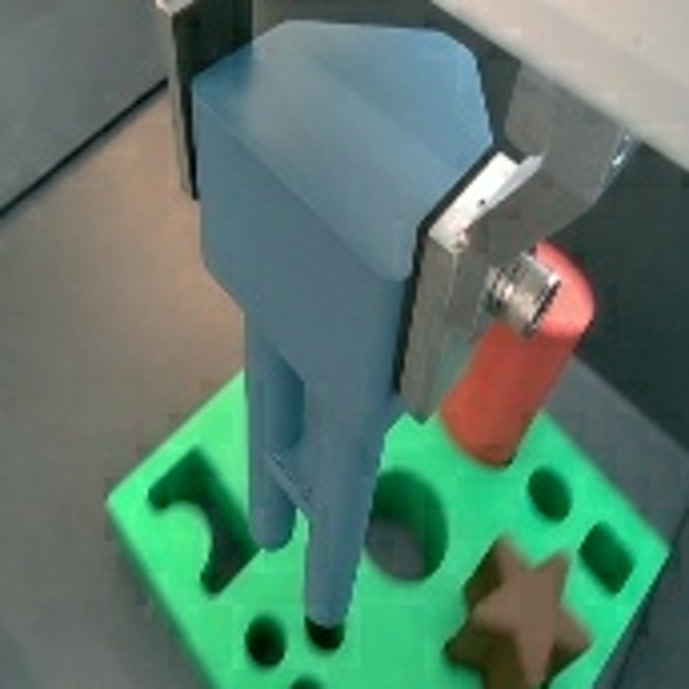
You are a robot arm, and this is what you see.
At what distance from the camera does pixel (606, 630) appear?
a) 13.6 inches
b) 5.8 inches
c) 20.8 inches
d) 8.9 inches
a) 13.6 inches
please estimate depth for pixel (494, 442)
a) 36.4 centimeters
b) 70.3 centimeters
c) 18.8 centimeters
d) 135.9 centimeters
a) 36.4 centimeters
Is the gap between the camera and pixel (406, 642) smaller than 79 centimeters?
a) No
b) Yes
b) Yes
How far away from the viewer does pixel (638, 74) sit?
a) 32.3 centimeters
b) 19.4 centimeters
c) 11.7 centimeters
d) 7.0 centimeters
d) 7.0 centimeters
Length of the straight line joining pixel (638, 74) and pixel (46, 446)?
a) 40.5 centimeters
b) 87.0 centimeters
a) 40.5 centimeters
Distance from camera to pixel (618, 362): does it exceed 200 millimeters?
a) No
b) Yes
b) Yes
